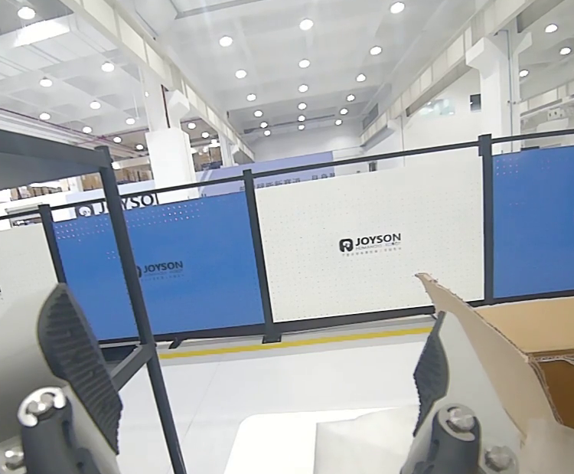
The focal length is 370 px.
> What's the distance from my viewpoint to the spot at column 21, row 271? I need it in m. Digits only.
2.41
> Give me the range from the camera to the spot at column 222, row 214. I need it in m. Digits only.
2.44
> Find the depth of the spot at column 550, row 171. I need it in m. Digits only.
2.33
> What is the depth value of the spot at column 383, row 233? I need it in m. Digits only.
2.43
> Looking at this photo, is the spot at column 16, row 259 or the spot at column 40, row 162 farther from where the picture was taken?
spot at column 16, row 259
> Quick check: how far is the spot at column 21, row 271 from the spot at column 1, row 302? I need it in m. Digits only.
0.30
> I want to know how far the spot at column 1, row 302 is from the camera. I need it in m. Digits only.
2.41
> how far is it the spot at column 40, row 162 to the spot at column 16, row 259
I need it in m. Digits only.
2.49
